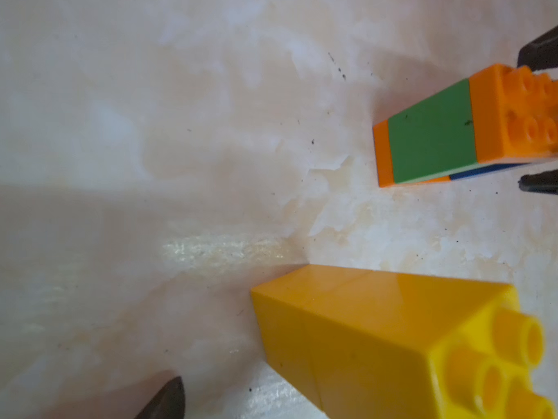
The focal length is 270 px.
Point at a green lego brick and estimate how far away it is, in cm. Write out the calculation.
Pixel: (432, 130)
Endpoints: (389, 136), (473, 126)
Size in pixels = sqrt((473 - 389)^2 + (136 - 126)^2) = 85 px
Actual size ≈ 3.8 cm
Depth = focal length * actual size / size in pixels = 270 * 3.8 / 85 = 12.1 cm
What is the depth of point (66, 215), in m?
0.086
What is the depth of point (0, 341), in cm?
7.8
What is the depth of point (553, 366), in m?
0.237
